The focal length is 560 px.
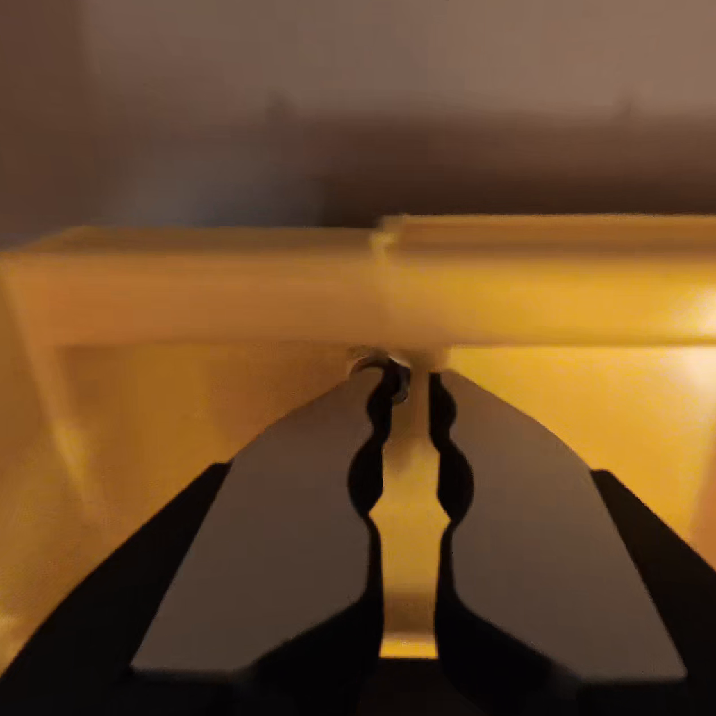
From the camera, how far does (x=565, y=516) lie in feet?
0.268

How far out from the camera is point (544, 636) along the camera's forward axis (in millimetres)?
63

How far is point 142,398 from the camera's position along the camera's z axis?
5.07 inches

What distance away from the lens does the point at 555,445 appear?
0.098m

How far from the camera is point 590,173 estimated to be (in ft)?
0.420
